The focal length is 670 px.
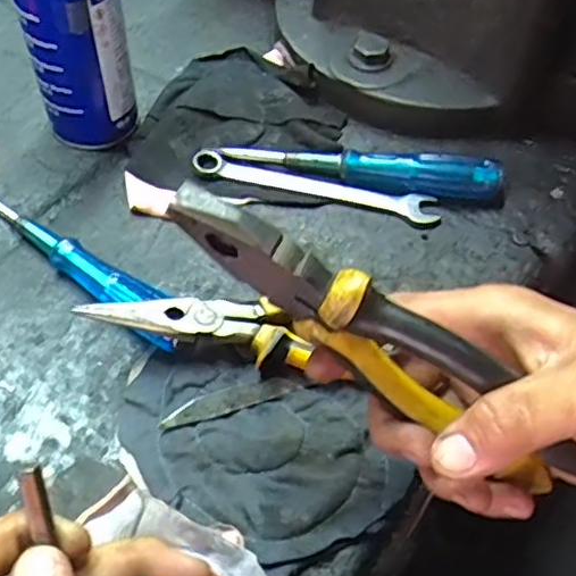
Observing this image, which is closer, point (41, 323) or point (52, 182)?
point (41, 323)

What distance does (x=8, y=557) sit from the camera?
0.741 ft

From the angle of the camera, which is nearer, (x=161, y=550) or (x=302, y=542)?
(x=161, y=550)

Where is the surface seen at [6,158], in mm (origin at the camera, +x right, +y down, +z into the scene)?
(-201, -92, 472)

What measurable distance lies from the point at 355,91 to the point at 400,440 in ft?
0.945

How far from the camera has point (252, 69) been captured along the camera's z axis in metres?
0.525

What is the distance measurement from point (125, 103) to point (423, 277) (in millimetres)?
238

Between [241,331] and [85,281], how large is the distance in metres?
0.110

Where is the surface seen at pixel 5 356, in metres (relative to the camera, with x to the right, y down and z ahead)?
(-0.164, 0.040, 0.383)

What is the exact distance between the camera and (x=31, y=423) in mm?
362

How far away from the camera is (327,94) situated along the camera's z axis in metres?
0.499

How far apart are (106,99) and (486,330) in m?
0.306

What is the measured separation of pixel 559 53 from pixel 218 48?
26.4 centimetres

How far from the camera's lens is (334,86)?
493mm

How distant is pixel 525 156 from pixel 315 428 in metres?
0.264

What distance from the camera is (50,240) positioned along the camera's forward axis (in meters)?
0.417

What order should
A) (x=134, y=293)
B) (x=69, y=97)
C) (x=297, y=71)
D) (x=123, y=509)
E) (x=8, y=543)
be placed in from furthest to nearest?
(x=297, y=71)
(x=69, y=97)
(x=134, y=293)
(x=123, y=509)
(x=8, y=543)

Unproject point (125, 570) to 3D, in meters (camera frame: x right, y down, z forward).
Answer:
(-0.059, 0.103, 0.242)

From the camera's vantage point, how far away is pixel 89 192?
46.7cm

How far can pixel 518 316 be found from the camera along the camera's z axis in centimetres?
27.2

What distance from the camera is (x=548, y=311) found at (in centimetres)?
27.2

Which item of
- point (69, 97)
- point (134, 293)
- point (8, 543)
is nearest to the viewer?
point (8, 543)

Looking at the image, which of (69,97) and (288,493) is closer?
(288,493)
